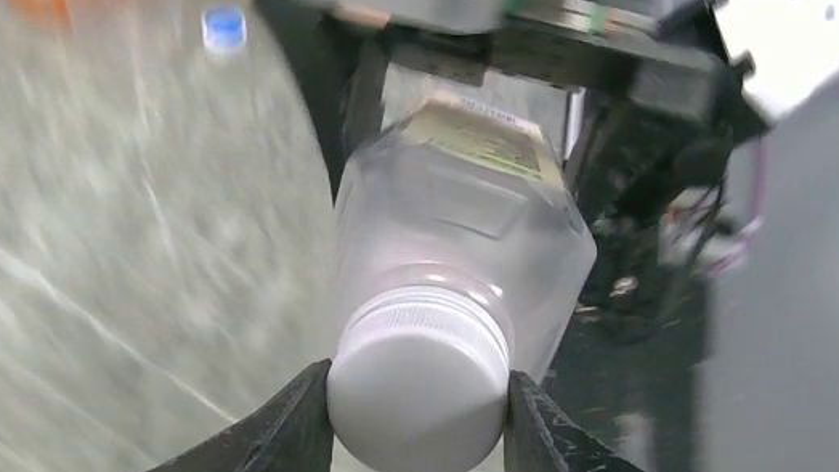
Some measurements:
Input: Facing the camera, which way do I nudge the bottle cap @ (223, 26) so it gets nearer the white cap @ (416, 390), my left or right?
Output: Left
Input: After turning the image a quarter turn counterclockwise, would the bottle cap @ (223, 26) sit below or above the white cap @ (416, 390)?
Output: Below
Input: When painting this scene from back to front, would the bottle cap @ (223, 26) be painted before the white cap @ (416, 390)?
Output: Yes
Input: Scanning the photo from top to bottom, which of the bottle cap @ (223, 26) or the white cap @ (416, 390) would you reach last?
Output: The white cap
